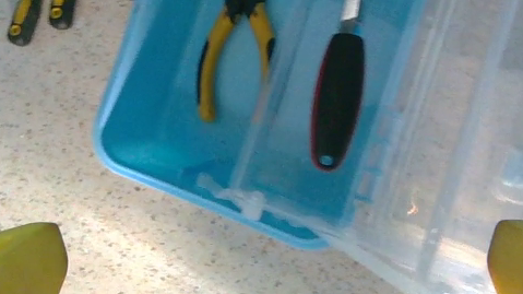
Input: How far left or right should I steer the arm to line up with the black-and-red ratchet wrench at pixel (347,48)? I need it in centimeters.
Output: Right 3.7 cm
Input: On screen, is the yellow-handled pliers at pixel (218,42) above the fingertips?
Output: Yes
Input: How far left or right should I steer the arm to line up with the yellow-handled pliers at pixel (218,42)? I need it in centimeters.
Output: Left 3.8 cm
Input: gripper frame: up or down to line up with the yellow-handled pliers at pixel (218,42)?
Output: Down
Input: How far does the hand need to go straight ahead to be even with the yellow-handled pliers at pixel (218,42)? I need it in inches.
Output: Roughly 8.4 in
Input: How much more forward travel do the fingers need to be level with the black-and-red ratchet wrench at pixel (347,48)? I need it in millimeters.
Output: Roughly 128 mm
